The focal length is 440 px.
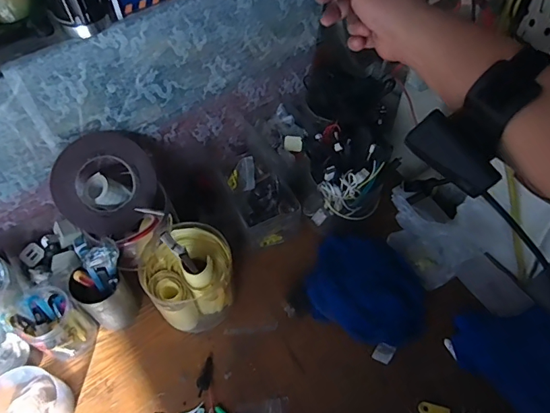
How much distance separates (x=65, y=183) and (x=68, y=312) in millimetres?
170

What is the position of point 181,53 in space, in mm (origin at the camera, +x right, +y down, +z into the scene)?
(-128, -210, 610)

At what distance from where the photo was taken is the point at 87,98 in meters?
0.571

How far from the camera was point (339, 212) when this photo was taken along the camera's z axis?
0.672 meters

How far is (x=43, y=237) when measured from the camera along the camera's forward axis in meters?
0.661

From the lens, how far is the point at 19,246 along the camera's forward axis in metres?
0.652

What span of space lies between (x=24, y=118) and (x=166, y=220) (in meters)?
0.225

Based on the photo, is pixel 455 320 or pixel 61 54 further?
pixel 455 320

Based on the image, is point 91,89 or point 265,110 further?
point 265,110

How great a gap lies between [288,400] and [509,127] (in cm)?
46.8

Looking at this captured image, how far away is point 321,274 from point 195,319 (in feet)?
0.654

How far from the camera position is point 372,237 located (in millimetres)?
706

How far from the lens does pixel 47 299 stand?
59.2 centimetres

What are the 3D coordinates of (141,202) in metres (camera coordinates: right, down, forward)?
(-0.194, -0.006, 0.646)

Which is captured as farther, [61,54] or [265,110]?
[265,110]

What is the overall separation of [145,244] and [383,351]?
377 millimetres

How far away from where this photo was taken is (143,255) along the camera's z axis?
639 mm

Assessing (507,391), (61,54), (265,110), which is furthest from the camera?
(265,110)

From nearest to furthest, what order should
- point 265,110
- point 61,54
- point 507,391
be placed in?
1. point 61,54
2. point 507,391
3. point 265,110

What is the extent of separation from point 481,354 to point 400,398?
12.9cm

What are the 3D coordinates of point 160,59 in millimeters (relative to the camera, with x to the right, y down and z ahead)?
(-154, -198, 596)

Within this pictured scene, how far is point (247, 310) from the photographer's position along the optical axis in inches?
27.12

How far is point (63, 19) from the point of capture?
493 millimetres
